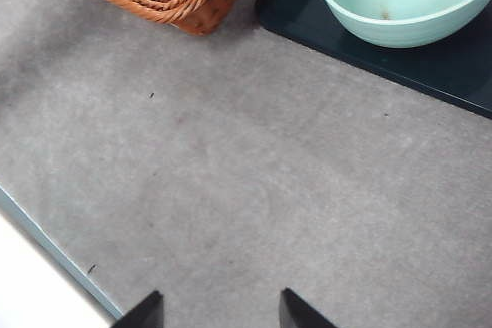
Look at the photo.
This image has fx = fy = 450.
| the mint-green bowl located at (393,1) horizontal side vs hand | right |
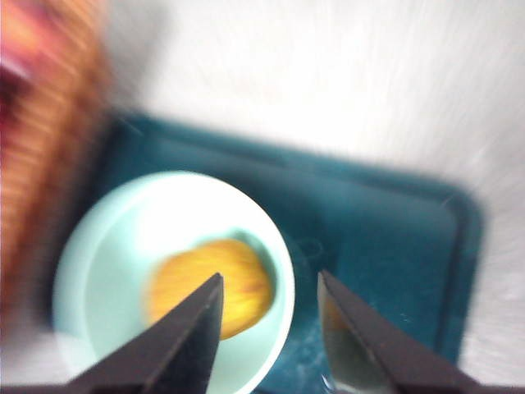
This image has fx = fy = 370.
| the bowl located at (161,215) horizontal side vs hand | left |
